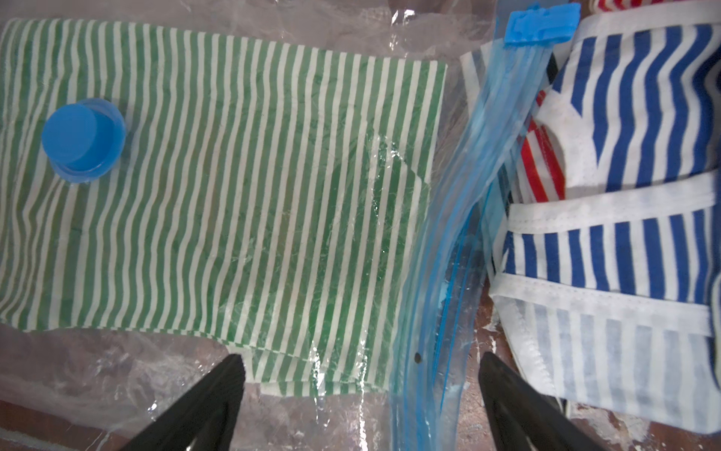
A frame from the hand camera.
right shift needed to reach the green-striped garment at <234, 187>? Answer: no
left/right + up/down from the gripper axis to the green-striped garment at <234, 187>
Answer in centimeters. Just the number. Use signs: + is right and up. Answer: -8, 3
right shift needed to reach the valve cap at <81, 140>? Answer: no
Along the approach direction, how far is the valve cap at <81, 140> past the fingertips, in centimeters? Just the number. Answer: 10
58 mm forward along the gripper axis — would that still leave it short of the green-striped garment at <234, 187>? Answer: yes
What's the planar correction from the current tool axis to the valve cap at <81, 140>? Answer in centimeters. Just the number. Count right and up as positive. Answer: -17, 6
